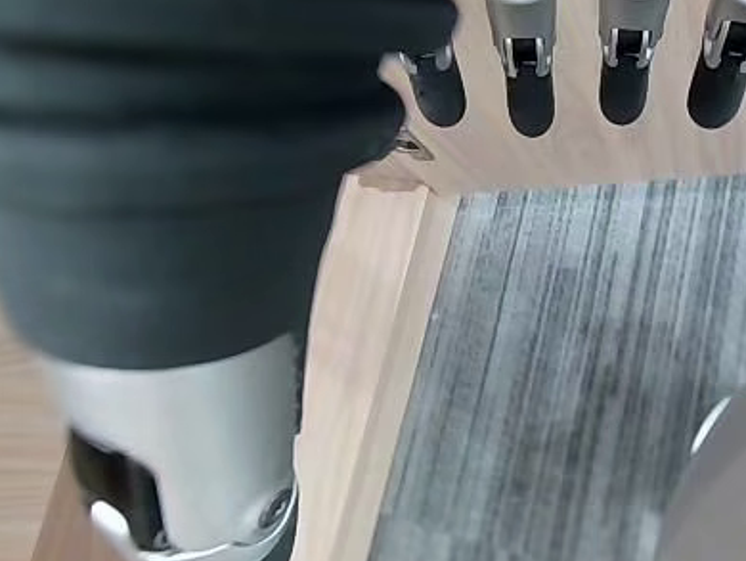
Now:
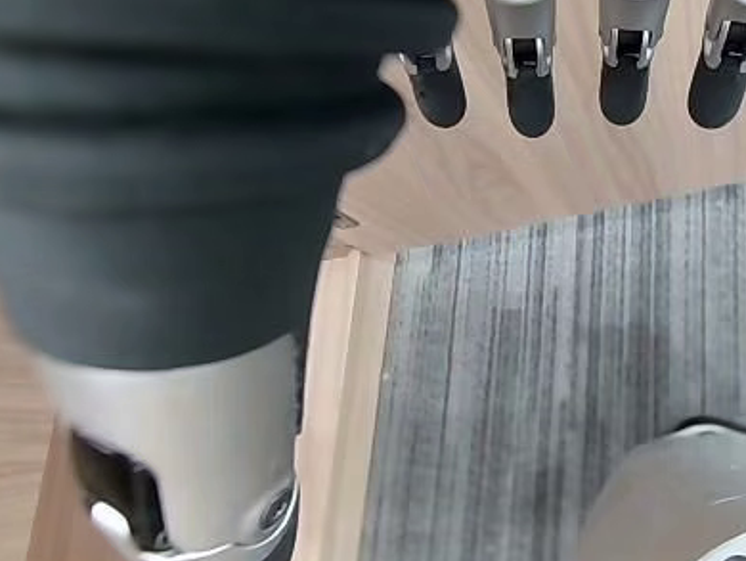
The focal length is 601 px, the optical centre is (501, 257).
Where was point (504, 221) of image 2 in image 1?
[574, 176]
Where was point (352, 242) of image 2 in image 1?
[423, 176]
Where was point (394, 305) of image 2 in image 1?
[450, 249]
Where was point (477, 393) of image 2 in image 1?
[522, 347]
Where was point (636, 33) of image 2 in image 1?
on the gripper
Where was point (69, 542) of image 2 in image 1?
hidden
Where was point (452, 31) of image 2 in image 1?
on the gripper
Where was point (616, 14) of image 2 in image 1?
on the gripper
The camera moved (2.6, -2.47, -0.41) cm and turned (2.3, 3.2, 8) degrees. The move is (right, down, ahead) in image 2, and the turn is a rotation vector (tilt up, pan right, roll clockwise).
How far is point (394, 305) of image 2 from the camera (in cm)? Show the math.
Same point in image 1: (450, 249)
Lens distortion: small
With the camera's turn undone = (450, 249) rotated by (-2.3, -3.2, -8) degrees = (417, 283)
Disparity in x = 417 - 394 = 23 px
Pixels from centre = 417 - 501 = -84 px
Depth = (focal length · move right - pixels from centre · move ahead) / disparity = (601 · 2.6 - (-84) · (-0.41)) / 23 = (1562.6 - 34.44) / 23 = 1528.16 / 23 = 66.4 cm
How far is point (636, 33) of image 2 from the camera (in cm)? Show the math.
Same point in image 1: it moves with the camera, so can't triangulate
Estimated depth ≈ 14.8 cm
